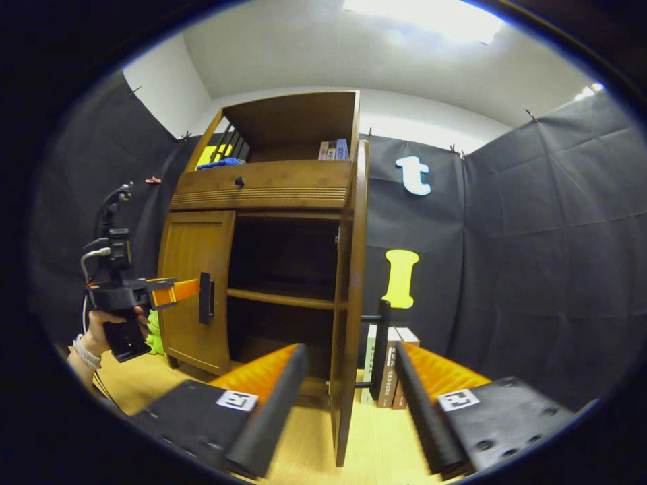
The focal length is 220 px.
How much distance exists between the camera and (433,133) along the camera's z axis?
4.537 feet

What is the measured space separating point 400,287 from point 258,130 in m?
1.112

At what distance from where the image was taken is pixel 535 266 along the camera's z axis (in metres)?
0.515

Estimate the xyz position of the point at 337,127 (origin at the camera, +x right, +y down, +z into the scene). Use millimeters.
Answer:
(48, -579, 832)

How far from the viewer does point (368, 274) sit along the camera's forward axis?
996mm

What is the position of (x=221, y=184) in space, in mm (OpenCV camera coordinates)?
(-292, -185, 542)

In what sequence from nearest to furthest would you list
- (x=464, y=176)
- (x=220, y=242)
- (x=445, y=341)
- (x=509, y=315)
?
1. (x=220, y=242)
2. (x=509, y=315)
3. (x=445, y=341)
4. (x=464, y=176)

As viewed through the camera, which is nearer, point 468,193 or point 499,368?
point 499,368

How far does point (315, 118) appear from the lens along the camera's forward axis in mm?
787

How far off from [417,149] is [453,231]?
590mm

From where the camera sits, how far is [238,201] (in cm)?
51.6

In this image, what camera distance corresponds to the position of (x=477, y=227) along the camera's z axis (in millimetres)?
890

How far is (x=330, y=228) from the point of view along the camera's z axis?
63.9 centimetres

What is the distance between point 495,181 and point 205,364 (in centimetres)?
144.0

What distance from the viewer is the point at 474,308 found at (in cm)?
80.8

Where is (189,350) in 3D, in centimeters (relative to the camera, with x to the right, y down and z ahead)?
(-40.6, 34.8, 46.8)

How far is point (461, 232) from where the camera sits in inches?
38.63

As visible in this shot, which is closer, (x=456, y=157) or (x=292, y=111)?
(x=292, y=111)

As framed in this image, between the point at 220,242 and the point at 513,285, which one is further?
the point at 513,285

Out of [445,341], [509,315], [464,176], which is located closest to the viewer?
[509,315]

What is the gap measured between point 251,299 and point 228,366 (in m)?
0.244

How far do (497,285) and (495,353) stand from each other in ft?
1.168

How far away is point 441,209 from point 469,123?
144.5 cm
